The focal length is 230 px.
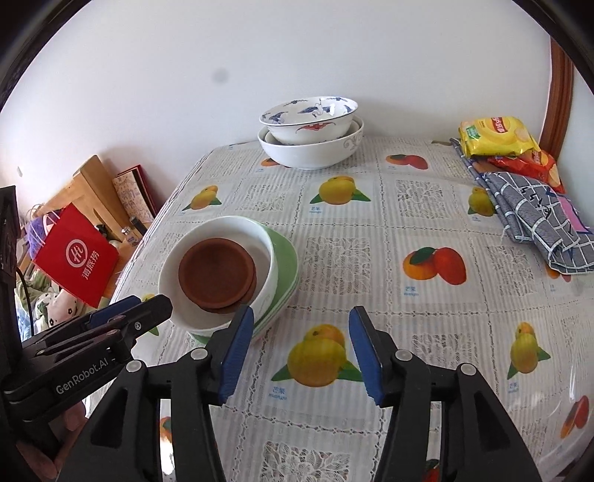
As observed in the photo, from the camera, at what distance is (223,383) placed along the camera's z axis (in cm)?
6.8

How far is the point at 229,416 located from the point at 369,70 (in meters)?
0.612

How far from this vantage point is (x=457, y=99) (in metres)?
0.343

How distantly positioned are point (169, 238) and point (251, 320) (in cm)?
31.2

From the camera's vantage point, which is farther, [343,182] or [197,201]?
[197,201]

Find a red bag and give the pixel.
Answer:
(78, 256)

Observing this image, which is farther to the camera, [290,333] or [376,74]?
[376,74]

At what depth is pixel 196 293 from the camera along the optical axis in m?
0.190

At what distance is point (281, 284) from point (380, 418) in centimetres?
15.5

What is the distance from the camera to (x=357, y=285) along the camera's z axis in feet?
0.795

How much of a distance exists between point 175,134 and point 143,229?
0.998 ft

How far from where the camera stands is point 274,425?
0.536 feet

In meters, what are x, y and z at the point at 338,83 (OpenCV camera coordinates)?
(0.081, -0.365, 0.390)

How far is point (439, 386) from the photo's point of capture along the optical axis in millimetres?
61

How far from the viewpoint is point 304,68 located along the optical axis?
37.3 cm

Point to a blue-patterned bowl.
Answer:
(308, 119)

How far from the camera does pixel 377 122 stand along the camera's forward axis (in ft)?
1.445

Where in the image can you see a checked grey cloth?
(538,223)

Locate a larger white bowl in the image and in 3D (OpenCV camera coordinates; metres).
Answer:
(312, 154), at (0.017, -0.154, 0.333)

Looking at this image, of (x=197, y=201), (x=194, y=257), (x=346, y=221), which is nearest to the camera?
(x=194, y=257)

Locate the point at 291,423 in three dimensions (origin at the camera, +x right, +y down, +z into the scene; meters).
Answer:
(-0.009, 0.152, 0.163)
